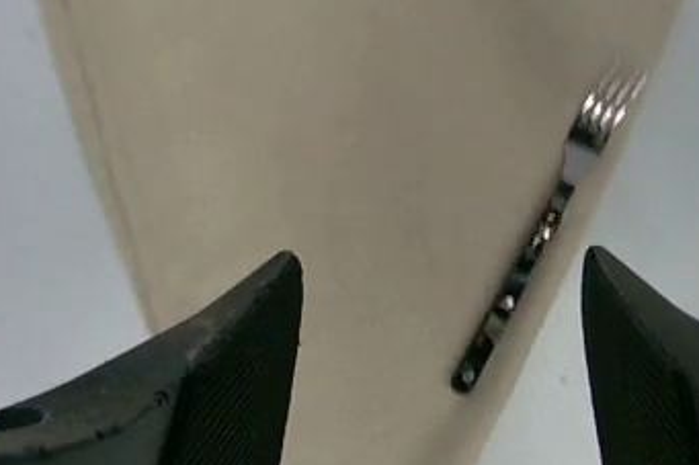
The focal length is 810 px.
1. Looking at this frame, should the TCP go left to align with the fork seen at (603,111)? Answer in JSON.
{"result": false}
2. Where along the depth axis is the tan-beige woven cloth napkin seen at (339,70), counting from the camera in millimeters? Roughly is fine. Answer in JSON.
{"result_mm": 471}
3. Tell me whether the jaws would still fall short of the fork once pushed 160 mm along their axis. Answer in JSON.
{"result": true}
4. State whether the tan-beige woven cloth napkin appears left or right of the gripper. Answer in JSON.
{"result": "left"}
